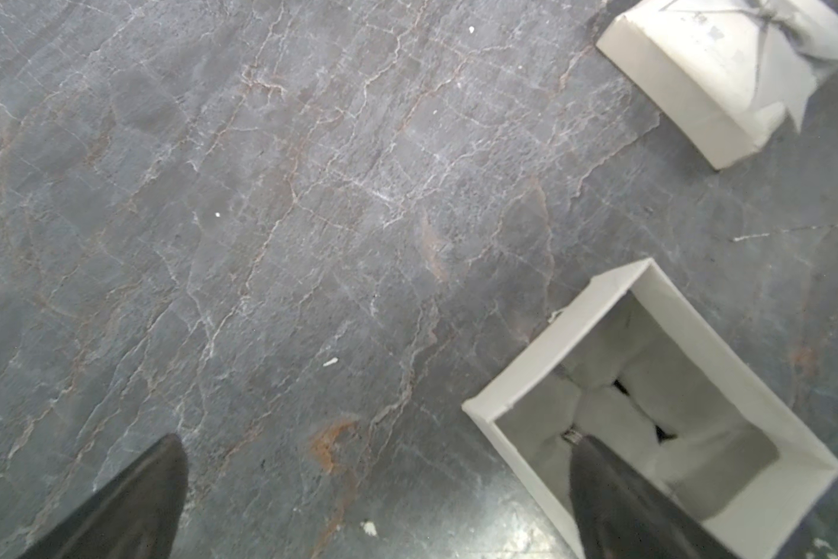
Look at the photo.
Q1. In the wrist image, what vertical offset does the lid have from the end effector's pointing axis?
A1. up by 0.075 m

Q2. what's the side-to-side gap from the fingers to the lid
A2. right by 0.139 m

Q3. How far ahead along the tool axis is the lid from the TCP?
A3. approx. 0.110 m

